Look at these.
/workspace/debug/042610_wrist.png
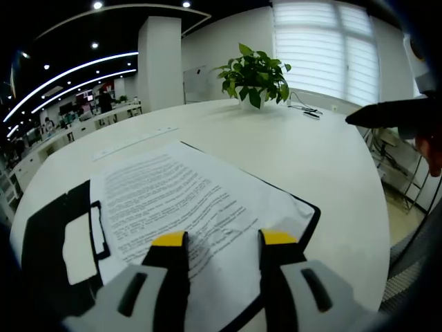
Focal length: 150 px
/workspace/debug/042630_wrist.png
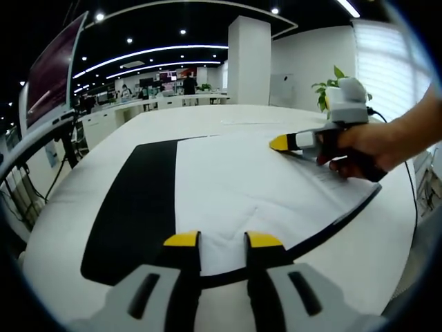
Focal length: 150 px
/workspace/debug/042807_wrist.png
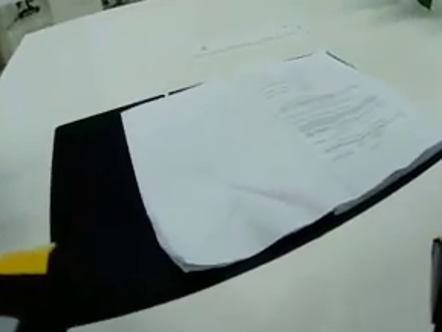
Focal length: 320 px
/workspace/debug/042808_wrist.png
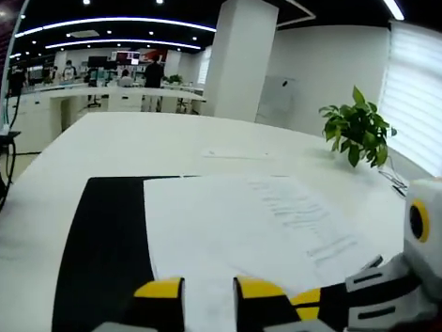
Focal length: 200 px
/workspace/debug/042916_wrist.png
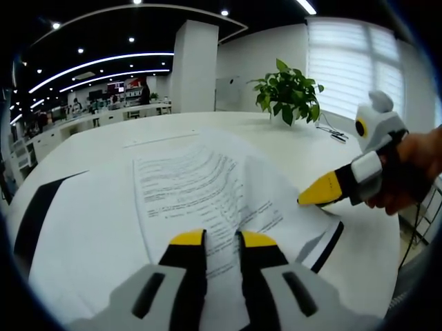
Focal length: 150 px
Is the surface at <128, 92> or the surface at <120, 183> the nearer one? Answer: the surface at <120, 183>
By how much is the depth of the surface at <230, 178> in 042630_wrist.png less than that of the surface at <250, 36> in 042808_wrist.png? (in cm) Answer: 226.9 centimeters
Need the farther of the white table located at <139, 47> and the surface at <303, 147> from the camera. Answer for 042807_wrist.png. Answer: the white table located at <139, 47>
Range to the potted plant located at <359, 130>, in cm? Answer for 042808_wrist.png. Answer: 70.6 centimeters
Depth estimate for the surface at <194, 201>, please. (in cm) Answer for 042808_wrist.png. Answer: 31.3 centimeters
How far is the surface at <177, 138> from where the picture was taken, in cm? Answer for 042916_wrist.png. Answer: 40.3 centimeters
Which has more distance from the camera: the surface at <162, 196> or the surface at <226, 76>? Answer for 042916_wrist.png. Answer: the surface at <226, 76>
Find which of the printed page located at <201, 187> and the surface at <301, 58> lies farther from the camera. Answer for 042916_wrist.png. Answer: the surface at <301, 58>
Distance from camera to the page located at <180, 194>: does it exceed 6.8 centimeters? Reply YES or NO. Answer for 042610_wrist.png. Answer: YES
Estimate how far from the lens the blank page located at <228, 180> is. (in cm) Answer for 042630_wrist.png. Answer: 19.2 centimeters
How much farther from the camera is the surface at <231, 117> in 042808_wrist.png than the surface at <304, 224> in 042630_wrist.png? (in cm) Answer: 285.8 centimeters
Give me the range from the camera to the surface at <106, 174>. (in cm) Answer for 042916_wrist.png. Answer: 19.1 centimeters
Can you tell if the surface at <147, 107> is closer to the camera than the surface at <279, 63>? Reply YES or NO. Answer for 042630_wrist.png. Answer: NO
